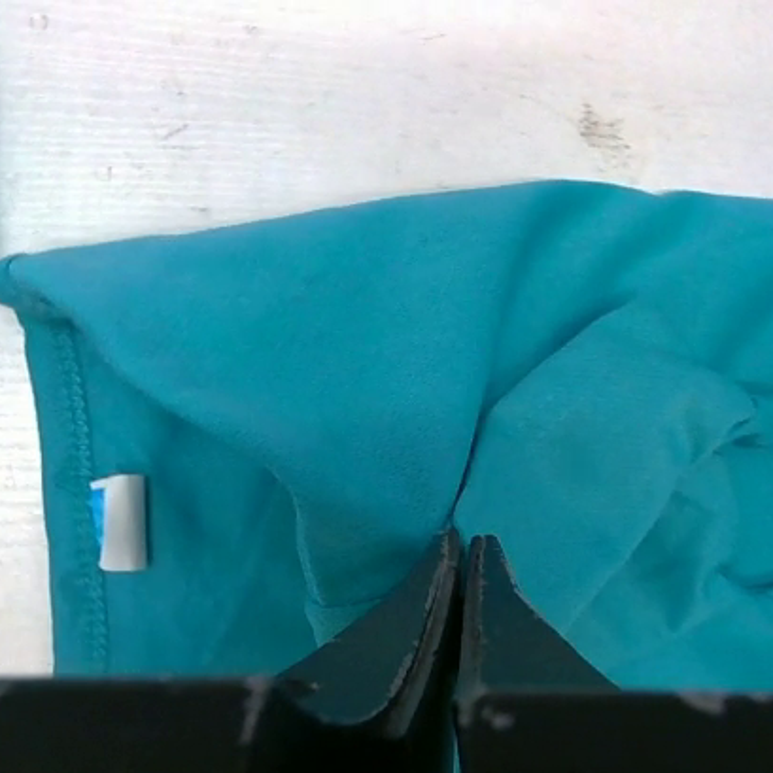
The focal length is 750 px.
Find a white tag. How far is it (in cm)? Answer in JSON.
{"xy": [120, 522], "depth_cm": 19.9}
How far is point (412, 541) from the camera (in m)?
0.208
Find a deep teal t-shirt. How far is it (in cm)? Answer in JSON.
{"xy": [690, 360], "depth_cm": 24.7}
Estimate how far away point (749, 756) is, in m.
0.031
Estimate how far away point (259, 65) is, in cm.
21.9
